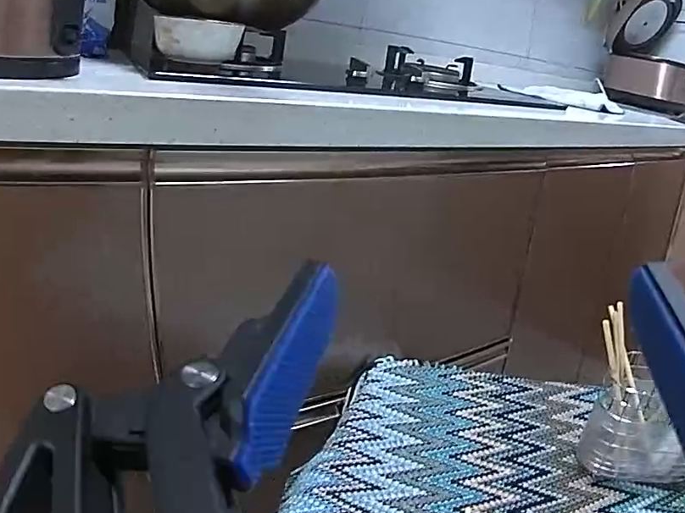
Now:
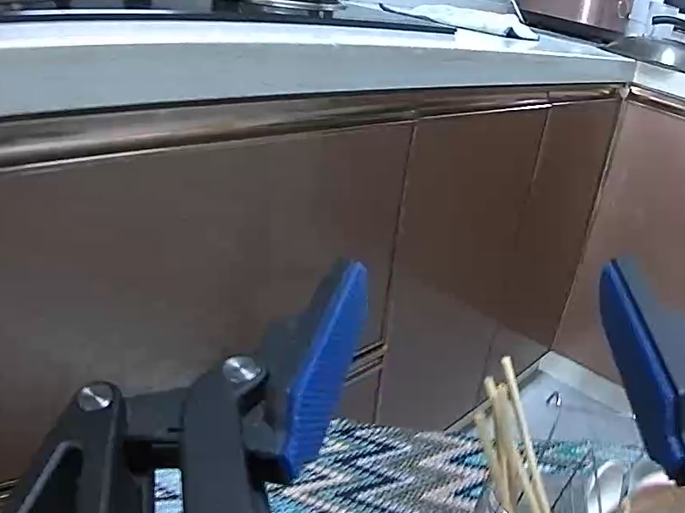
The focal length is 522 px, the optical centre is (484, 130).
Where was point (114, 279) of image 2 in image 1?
[357, 260]
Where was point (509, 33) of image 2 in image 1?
[603, 109]
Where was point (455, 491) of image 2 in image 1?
[574, 415]
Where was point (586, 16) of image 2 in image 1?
[660, 92]
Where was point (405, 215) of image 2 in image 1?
[535, 237]
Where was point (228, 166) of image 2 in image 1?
[437, 191]
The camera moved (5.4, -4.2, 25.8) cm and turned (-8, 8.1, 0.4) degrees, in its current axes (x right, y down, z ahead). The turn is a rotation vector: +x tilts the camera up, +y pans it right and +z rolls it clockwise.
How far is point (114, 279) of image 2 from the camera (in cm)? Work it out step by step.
Same point in image 1: (357, 260)
Lens distortion: too large to triangulate
Depth by eye ≈ 31.4 cm
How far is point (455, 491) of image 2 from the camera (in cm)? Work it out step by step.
Same point in image 1: (574, 415)
Lens distortion: too large to triangulate
Depth by eye ≈ 37.6 cm
